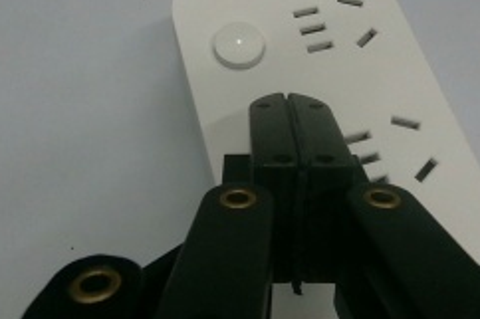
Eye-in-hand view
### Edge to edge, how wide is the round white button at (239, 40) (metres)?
Approximately 0.014 m.

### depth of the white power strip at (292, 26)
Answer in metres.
Somewhere near 0.130 m.

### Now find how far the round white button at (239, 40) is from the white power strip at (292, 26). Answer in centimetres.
~1.7 cm

